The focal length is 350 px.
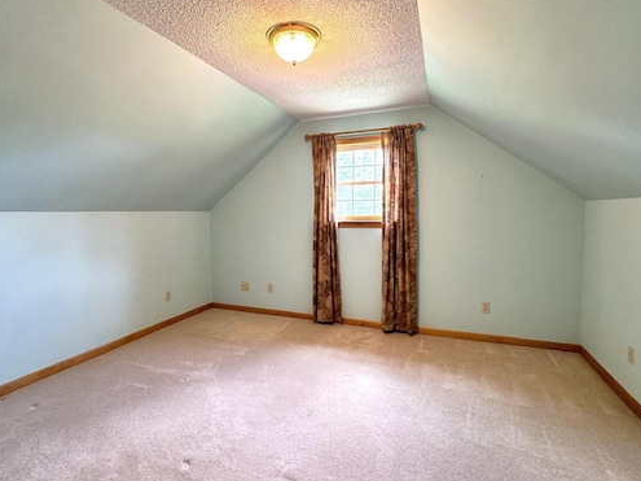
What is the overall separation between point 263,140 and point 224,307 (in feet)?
7.30

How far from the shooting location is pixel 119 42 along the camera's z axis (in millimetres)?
1780

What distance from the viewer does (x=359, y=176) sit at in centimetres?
389

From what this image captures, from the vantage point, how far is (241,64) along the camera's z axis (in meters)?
2.32

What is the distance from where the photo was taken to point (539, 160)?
2.84 metres

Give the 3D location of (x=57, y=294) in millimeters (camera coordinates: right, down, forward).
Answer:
(-2146, 439, 2751)

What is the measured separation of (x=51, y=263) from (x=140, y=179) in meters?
0.97

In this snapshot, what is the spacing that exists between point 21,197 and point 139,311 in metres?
1.60

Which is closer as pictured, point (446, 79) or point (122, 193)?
point (446, 79)

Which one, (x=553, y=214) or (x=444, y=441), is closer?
(x=444, y=441)

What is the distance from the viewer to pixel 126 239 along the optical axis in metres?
3.38

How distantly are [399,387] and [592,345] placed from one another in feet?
5.60

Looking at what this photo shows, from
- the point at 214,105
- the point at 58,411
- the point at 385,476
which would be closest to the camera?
the point at 385,476

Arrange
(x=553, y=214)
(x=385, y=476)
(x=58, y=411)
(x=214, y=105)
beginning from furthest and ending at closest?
(x=553, y=214) → (x=214, y=105) → (x=58, y=411) → (x=385, y=476)

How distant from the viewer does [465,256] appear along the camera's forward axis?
138 inches

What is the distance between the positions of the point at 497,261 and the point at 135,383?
3.32 meters

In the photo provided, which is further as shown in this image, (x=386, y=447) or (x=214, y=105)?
(x=214, y=105)

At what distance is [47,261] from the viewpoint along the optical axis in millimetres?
2674

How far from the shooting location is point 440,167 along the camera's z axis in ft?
11.5

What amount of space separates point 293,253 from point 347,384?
1.85m

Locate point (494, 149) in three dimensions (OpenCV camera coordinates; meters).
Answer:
(1.64, -0.87, 3.34)

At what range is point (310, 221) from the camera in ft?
13.2

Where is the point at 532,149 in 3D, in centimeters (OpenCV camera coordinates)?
(160, -69, 267)
